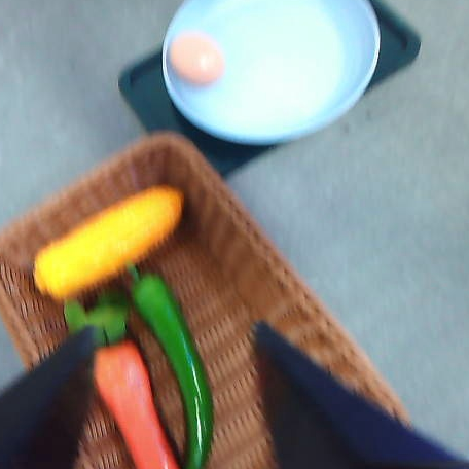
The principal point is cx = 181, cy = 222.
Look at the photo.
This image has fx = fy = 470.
With the camera at the origin and axes x right, y down, z forward, what are the coordinates of the green vegetable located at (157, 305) in centimeters? (-1.8, 6.4, 35.8)
position of the egg wrt camera, x right, y down, z forward, units centimeters? (1.4, -16.0, 44.9)
